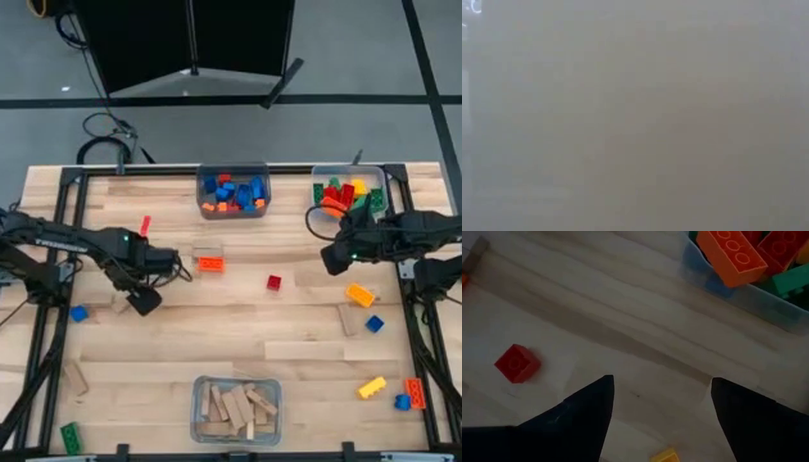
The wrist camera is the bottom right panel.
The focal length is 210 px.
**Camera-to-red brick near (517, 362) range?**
229mm.

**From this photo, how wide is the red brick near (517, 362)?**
I'd put it at 40mm.

